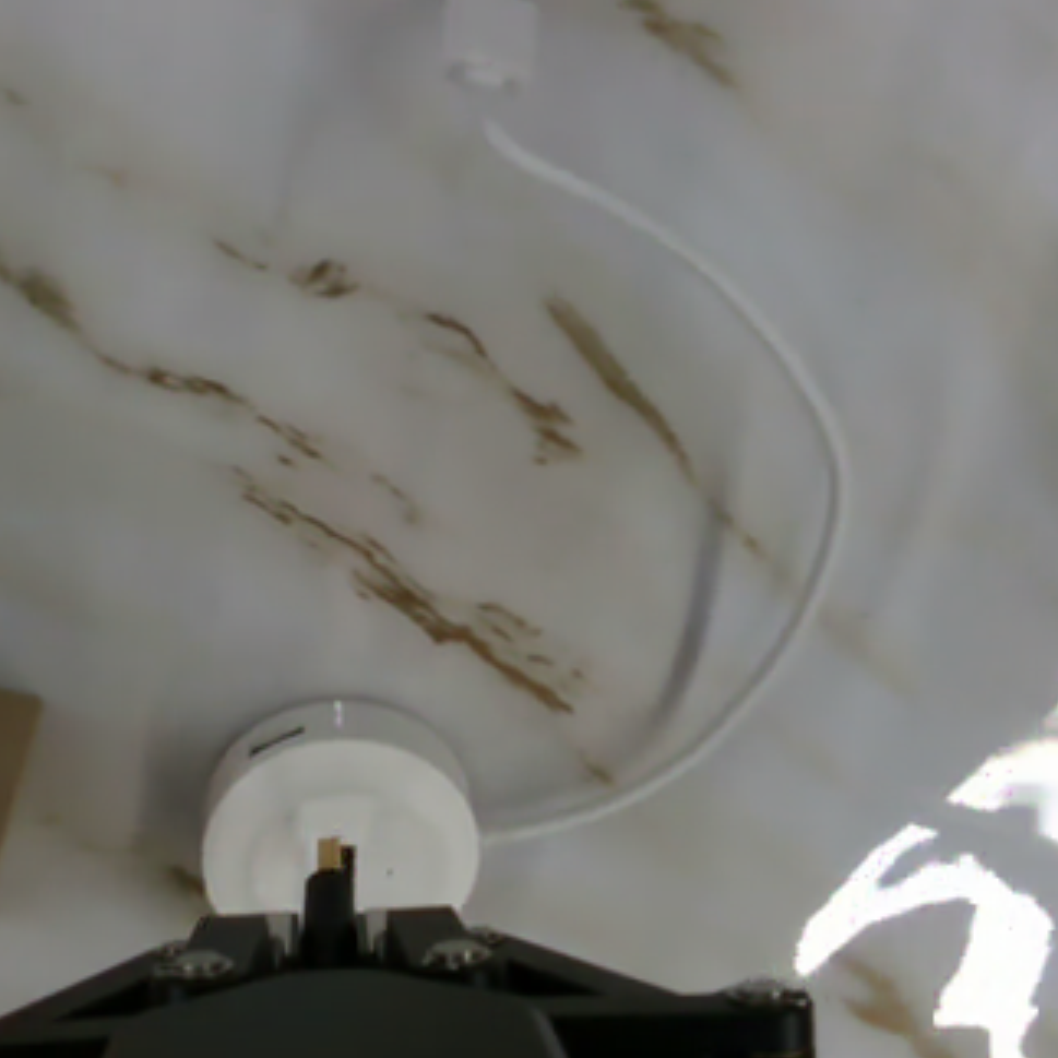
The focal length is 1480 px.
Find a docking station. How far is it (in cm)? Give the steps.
Location: (332, 804)
Edges: (208, 809), (470, 799)
Size in pixels = √((470 − 208)² + (809 − 799)²) = 262 px
Physical size ≈ 5.5 cm
Distance = focal length × physical size ÷ size in pixels = 1480 × 5.5 ÷ 262 = 31.1 cm
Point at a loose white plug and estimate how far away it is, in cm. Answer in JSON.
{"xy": [496, 11], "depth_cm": 25.8}
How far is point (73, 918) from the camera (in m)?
0.339
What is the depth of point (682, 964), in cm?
35.3
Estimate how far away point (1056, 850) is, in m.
0.346
